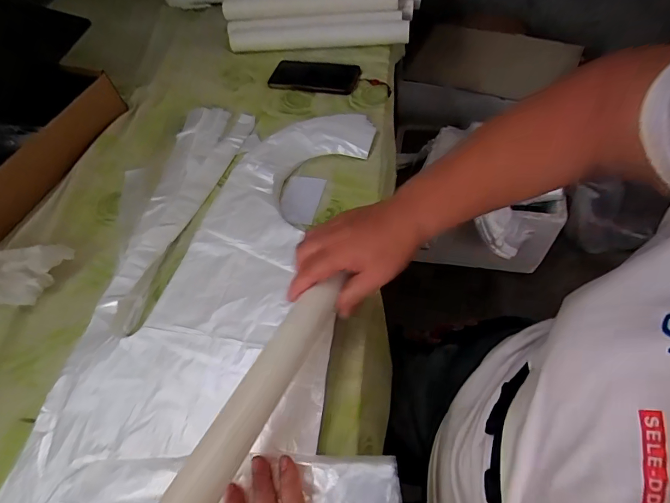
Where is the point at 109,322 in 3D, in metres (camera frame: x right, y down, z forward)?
(-0.279, 0.087, 0.487)

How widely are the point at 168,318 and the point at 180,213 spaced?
0.17 meters

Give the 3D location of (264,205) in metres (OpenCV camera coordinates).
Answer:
(-0.101, -0.065, 0.558)

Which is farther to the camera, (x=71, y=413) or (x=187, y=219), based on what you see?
(x=187, y=219)

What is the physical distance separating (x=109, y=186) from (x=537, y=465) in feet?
2.24

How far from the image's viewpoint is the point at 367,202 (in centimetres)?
57.5

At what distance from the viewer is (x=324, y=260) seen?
394 millimetres

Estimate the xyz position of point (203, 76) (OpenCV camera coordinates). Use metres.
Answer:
(-0.266, -0.352, 0.792)

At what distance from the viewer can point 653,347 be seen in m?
0.22

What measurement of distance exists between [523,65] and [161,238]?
124.9cm

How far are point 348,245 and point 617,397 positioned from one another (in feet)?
0.78

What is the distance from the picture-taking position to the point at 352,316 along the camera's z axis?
46.5 cm

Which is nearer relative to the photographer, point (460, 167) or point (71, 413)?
point (460, 167)

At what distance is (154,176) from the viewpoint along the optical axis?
0.64 metres

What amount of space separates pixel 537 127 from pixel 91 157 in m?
0.73

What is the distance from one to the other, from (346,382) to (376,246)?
15.1 cm

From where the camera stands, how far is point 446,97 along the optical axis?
3.706 ft

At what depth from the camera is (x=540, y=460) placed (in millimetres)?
273

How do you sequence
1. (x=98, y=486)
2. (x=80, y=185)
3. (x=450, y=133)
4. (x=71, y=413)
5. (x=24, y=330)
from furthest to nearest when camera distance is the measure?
(x=450, y=133)
(x=80, y=185)
(x=24, y=330)
(x=71, y=413)
(x=98, y=486)

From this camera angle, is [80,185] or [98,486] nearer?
[98,486]

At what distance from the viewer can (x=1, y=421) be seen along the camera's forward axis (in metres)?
0.45

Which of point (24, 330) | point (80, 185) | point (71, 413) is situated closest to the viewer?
point (71, 413)

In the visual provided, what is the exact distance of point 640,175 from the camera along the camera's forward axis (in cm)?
34.9
